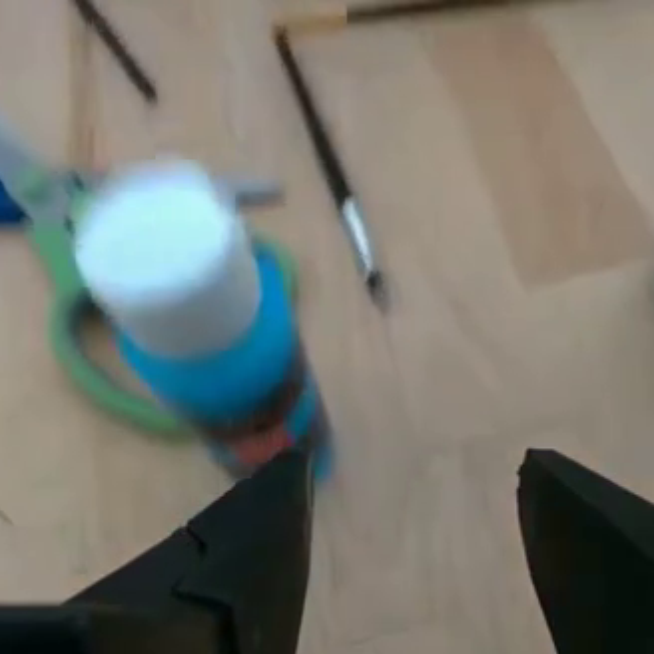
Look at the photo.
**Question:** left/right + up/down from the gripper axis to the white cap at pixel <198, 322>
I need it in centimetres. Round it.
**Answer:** The sideways and vertical offset from the gripper's axis to the white cap at pixel <198, 322> is 4 cm left and 2 cm up.

